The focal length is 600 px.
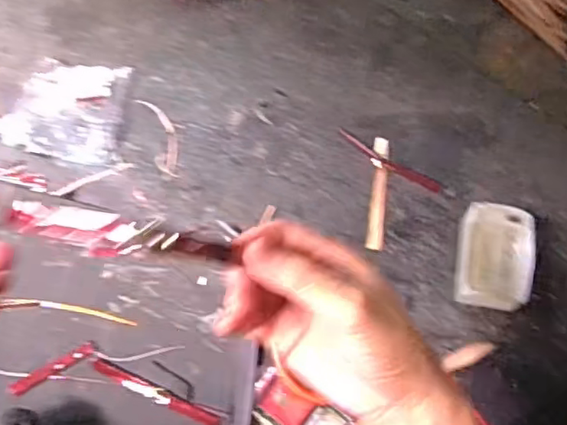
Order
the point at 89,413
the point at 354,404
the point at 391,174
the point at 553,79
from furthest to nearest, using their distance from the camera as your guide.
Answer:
the point at 553,79 → the point at 391,174 → the point at 89,413 → the point at 354,404

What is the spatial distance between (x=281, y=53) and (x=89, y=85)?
0.242 metres

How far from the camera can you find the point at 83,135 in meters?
0.720

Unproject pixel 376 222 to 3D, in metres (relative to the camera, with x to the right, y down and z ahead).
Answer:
(0.106, 0.011, 0.687)

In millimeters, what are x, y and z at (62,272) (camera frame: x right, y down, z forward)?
(-243, 66, 671)

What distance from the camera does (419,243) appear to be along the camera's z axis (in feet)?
2.218

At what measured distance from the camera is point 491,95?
2.442 ft

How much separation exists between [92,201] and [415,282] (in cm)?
37.5

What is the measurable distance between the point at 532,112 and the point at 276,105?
31.7 centimetres

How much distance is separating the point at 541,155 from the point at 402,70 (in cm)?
19.8

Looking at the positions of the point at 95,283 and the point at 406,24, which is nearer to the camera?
the point at 95,283

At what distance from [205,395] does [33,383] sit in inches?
6.93

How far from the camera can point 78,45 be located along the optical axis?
0.788 metres

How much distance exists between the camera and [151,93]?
0.746 meters

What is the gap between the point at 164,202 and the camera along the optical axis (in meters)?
0.695

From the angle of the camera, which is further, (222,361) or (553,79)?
(553,79)

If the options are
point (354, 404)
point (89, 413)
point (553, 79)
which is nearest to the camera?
point (354, 404)

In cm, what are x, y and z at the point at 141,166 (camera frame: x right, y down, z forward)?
(-16.6, -5.4, 70.8)

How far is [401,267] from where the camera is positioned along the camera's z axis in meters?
0.668

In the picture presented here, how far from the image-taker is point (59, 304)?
0.656 meters

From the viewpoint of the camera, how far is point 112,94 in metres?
0.749

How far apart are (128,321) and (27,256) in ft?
0.438

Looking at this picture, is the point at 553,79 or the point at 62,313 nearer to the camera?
the point at 62,313
